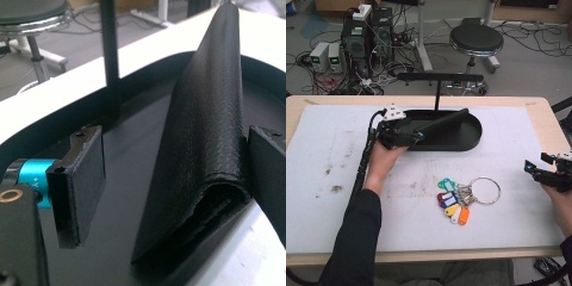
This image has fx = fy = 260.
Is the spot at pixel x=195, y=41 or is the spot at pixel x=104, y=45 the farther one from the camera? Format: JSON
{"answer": "spot at pixel x=195, y=41"}

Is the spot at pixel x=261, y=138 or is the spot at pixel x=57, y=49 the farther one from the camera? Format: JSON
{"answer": "spot at pixel x=57, y=49"}

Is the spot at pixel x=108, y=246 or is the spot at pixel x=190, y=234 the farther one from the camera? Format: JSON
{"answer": "spot at pixel x=108, y=246"}

